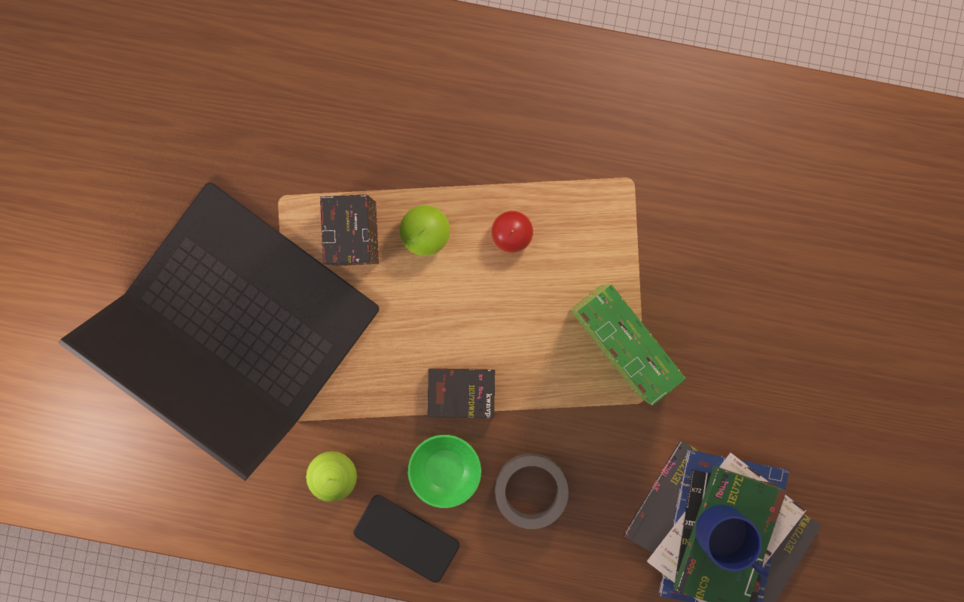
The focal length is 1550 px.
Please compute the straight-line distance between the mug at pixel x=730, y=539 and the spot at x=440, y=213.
0.61 metres
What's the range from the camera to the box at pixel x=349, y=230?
2.08 metres
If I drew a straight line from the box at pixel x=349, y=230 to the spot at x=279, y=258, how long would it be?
0.20 metres
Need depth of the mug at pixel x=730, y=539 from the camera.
2.15 metres
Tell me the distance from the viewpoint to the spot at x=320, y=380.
2.24 metres
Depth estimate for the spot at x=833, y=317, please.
2.25 metres
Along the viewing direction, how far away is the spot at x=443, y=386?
2.22 metres
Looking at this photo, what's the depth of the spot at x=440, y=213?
2.21 metres
